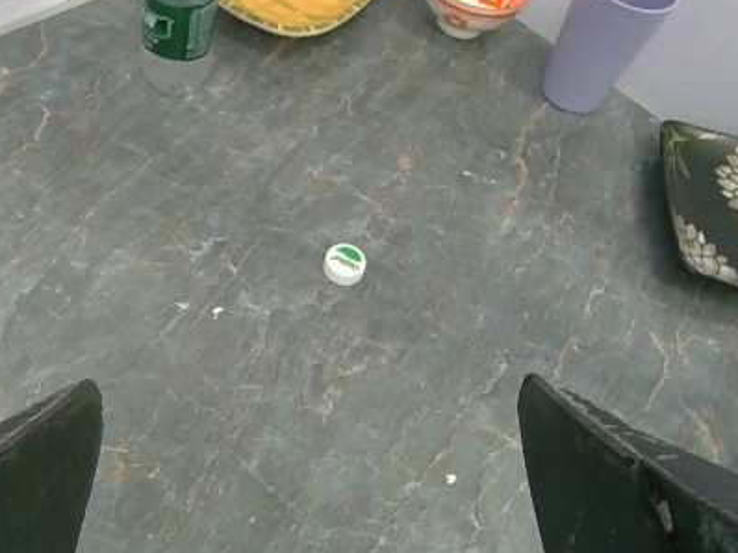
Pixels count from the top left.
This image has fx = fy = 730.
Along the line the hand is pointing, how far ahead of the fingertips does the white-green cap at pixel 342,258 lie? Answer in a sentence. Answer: The remaining forward travel before the fingers are even with the white-green cap at pixel 342,258 is 0.311 m.
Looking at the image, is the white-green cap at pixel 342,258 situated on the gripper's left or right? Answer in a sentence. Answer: Compared with the jaws, the white-green cap at pixel 342,258 is off to the right.
